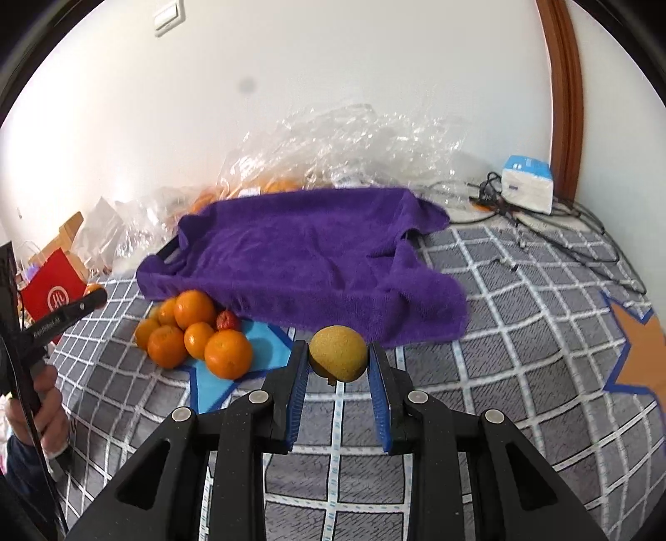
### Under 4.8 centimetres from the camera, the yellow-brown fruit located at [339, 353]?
no

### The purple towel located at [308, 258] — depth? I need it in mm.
about 272 millimetres

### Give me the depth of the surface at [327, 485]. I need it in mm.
about 111 millimetres

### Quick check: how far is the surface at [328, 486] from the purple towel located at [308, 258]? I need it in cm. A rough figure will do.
about 22 centimetres

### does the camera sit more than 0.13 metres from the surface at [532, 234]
yes

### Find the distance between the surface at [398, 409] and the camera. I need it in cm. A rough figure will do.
about 7 centimetres

